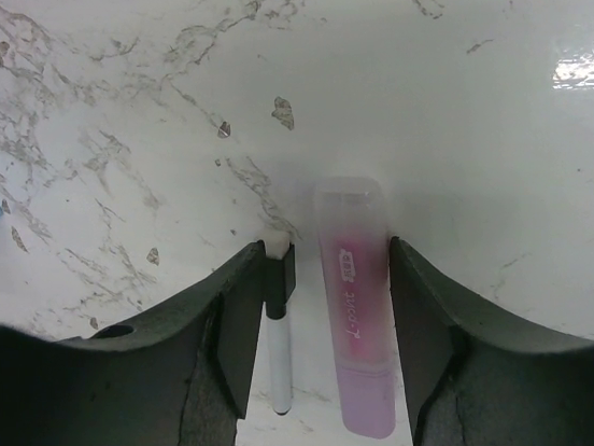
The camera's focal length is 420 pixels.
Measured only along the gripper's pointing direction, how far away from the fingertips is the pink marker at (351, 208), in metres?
0.009 metres
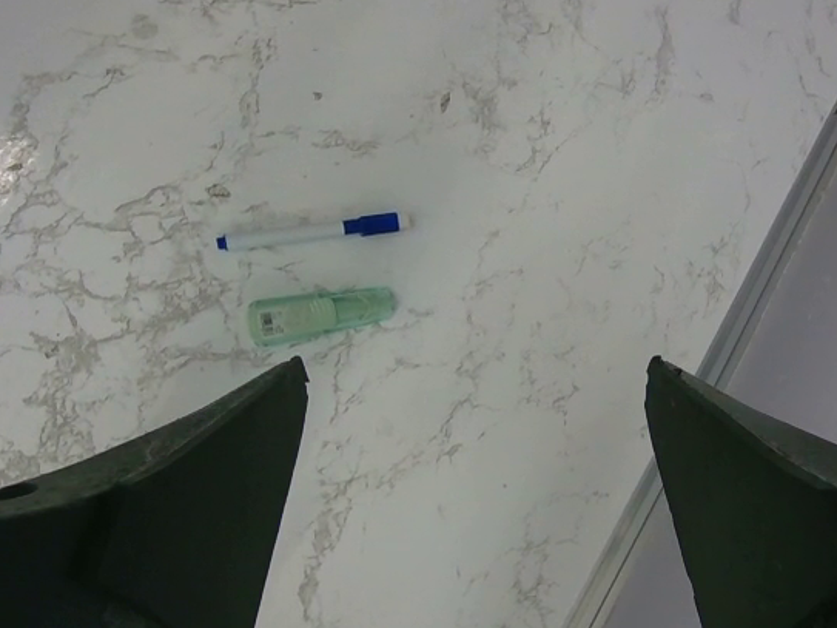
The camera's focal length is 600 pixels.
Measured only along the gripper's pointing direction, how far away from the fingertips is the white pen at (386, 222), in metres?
0.189 metres
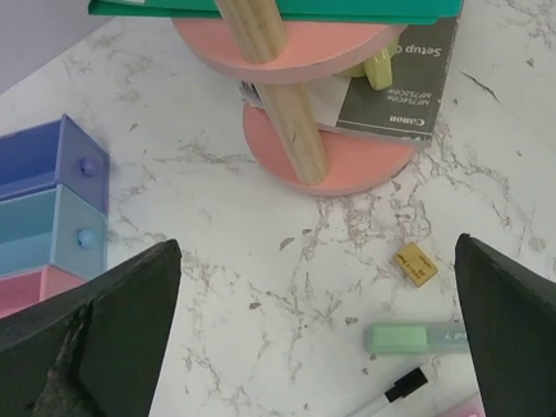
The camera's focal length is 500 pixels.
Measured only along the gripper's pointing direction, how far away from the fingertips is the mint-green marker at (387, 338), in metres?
0.075 metres
